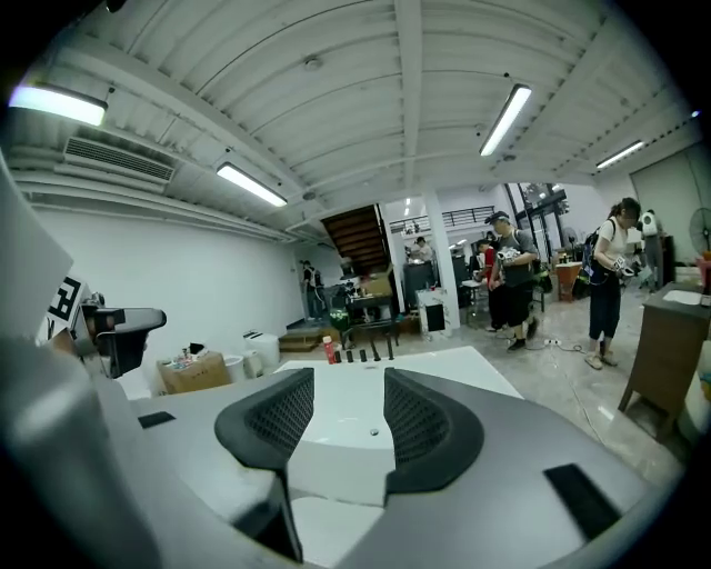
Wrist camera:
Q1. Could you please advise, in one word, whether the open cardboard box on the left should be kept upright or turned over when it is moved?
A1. Upright

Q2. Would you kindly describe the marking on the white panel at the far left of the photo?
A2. A black-and-white square code marker

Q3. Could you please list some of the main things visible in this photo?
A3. The photo shows gripper jaws, a white table, a cardboard box, ceiling lights, a staircase and several people in a workshop-like room.

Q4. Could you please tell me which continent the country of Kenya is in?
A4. Africa

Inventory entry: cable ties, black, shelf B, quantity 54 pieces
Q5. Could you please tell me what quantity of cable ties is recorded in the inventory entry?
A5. The entry records 54 pieces of black cable ties.

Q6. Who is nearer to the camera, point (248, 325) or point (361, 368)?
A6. It's point (361, 368).

